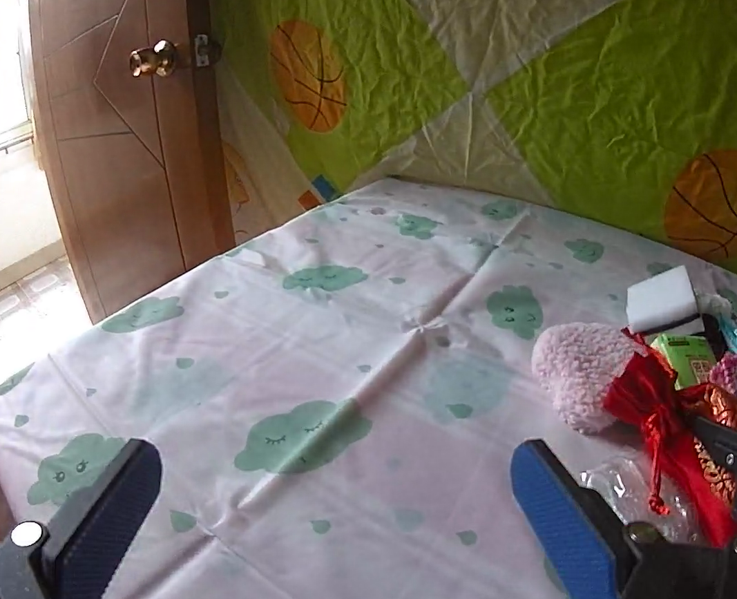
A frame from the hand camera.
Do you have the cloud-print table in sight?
yep
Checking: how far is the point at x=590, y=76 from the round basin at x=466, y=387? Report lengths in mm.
The camera can't see the round basin from here.
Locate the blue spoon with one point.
I can't answer that: there isn't a blue spoon in the photo.
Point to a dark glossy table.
No dark glossy table in view, so I can't say.
